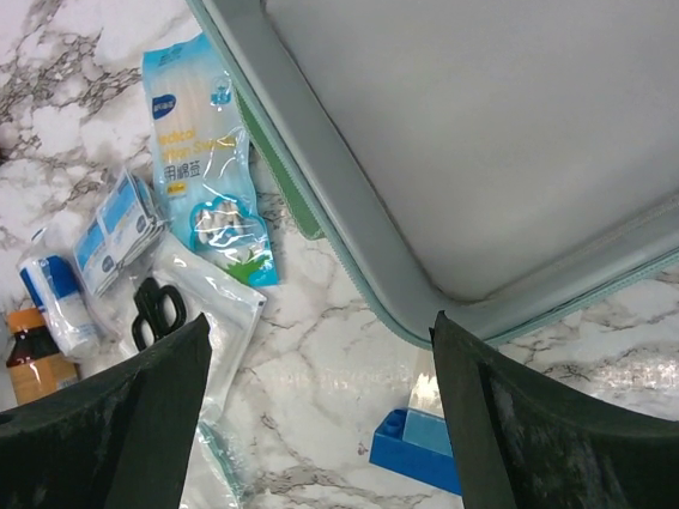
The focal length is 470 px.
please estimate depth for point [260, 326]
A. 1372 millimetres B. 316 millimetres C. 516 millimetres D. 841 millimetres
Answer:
B. 316 millimetres
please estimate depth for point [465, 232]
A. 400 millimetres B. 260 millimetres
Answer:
B. 260 millimetres
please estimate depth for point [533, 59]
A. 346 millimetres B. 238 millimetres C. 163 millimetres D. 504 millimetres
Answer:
B. 238 millimetres
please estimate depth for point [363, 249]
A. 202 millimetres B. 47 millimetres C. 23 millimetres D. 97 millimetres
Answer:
A. 202 millimetres
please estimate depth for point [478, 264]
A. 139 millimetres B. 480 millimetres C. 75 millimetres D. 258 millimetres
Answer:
D. 258 millimetres
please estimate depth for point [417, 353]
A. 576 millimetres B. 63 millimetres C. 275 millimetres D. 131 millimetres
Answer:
C. 275 millimetres
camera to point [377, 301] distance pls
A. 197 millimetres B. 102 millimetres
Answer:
A. 197 millimetres
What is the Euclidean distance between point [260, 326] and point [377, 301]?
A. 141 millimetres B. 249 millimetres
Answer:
A. 141 millimetres
